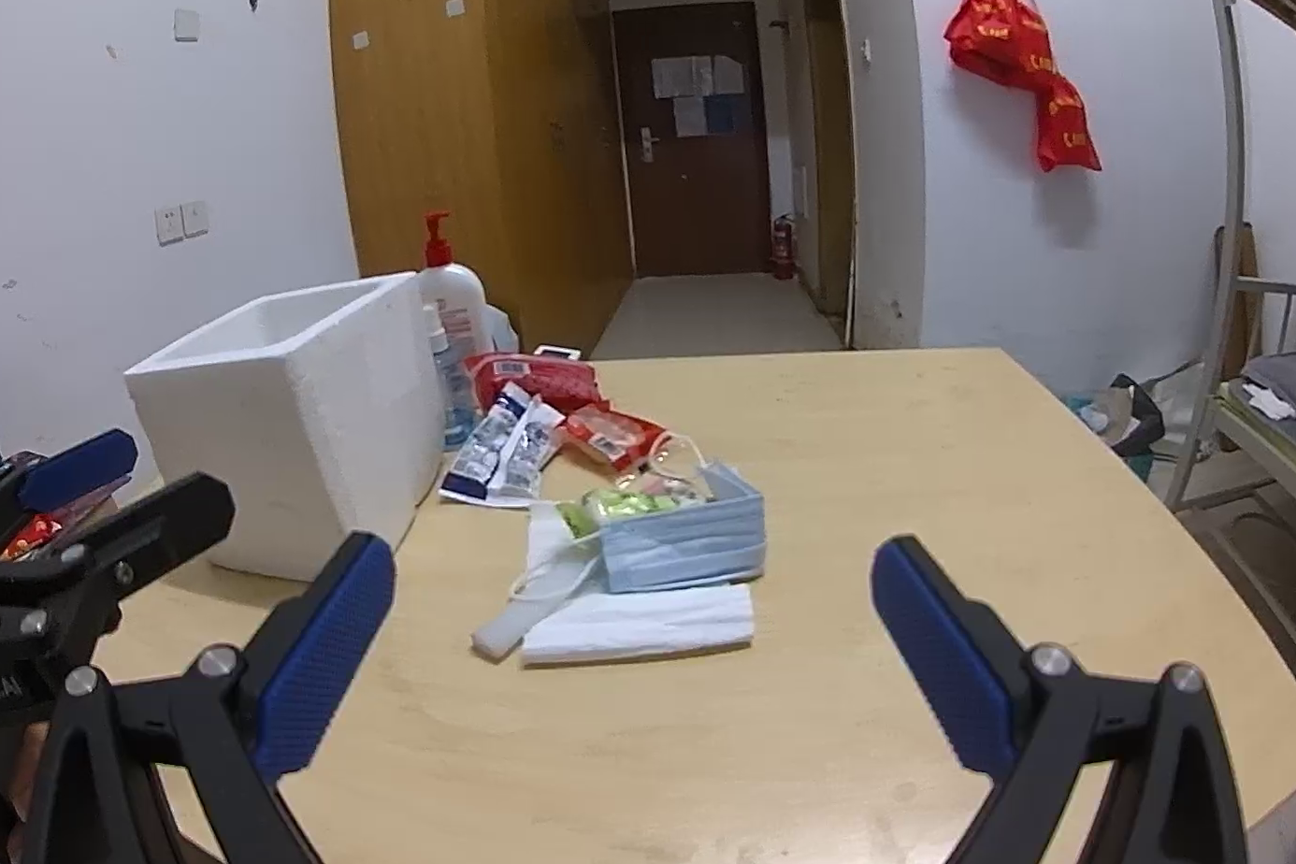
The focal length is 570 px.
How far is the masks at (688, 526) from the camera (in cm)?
31.2
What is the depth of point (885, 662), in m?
0.24
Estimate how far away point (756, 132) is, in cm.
379.9
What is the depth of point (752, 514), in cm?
30.1
